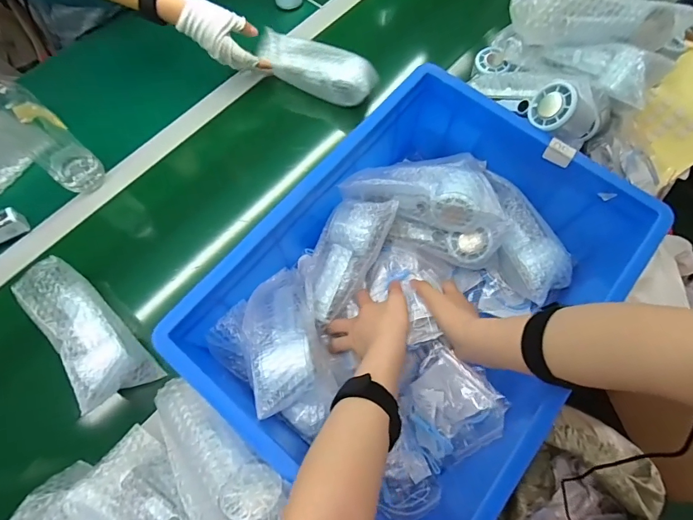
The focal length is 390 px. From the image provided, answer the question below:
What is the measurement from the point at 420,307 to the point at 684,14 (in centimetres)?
53.8

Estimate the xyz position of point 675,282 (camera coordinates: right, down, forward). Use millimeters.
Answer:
(583, 40, 696)

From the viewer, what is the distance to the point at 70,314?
49.9cm

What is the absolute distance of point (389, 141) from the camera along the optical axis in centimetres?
54.4

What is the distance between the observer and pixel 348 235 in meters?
0.49

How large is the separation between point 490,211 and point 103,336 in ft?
1.62

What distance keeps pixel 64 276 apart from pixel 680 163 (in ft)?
3.03

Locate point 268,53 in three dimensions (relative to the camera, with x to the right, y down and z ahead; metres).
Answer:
(-0.130, -0.345, 0.658)

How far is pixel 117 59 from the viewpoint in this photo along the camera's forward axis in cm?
80.9

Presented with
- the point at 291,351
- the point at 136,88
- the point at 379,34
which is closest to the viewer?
the point at 291,351

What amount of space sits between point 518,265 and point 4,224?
724 millimetres

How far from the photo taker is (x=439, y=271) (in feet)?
1.75

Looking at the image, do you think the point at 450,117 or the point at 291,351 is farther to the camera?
the point at 450,117

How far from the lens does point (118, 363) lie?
48.3 cm

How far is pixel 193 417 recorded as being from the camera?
0.38 metres

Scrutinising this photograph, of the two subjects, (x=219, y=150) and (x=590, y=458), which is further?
(x=219, y=150)

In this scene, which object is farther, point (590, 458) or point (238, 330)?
point (590, 458)

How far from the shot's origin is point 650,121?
23.74 inches

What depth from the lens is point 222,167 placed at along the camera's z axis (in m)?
1.10

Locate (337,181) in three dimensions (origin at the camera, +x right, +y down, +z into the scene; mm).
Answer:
(-11, -98, 486)

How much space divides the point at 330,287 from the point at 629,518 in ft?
2.60

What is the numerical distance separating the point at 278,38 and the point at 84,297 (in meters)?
0.50

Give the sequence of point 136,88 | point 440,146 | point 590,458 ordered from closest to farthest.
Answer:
1. point 440,146
2. point 590,458
3. point 136,88
